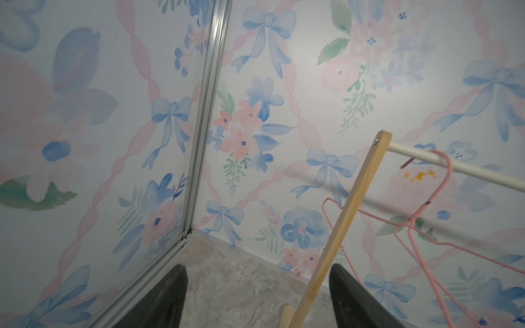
Question: Would the gripper have to move left or right to meet the post?
Answer: right

Question: Would moving the gripper 340 mm in its pointing direction leave it still before the post?
Answer: no

